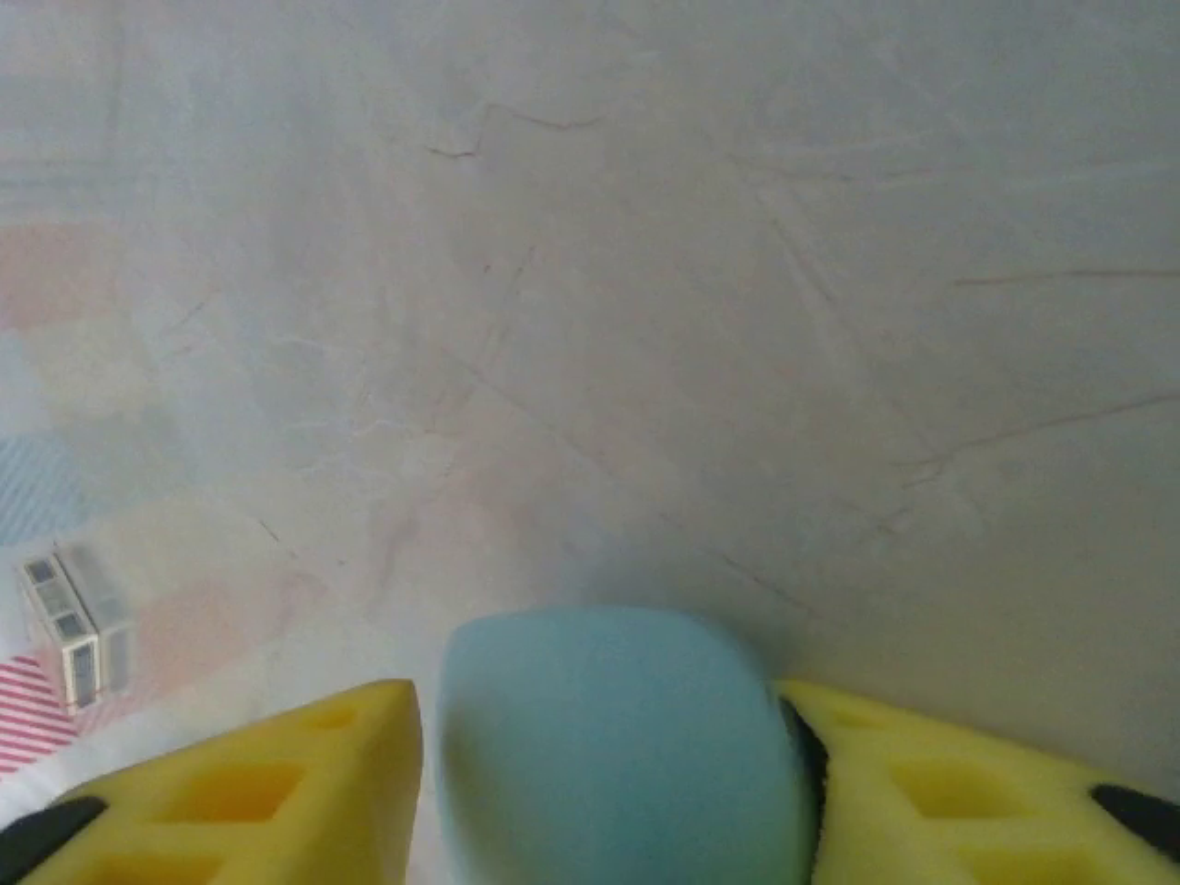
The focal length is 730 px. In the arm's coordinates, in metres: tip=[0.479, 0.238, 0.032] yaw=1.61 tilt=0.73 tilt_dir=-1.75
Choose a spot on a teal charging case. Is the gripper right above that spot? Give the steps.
Teal charging case: pixel (618, 738)
Going straight down, the gripper lands at: (592, 718)
Offset right in the picture ≈ 0.012 m
Offset up in the picture ≈ 0.011 m (as if seen from straight overhead; perspective puts the point's pixel below the landing spot)
Picture right, in the arm's axes = (cos(yaw), sin(yaw)) = (cos(1.61), sin(1.61)) = (-0.039, 0.999)
Picture up, in the arm's axes = (-sin(yaw), cos(yaw)) = (-0.999, -0.039)
Move = offset right × picture right + offset up × picture up = 0.012 × (-0.039, 0.999) + 0.011 × (-0.999, -0.039) = (-0.011, 0.012) m
New position = tip + move = (0.479, 0.238) + (-0.011, 0.012) = (0.468, 0.250) m
Length of the move = √((-0.011)² + 0.012²) = 0.016 m
Lined up (within 0.02 m)? 0.016 < 0.02, so yes
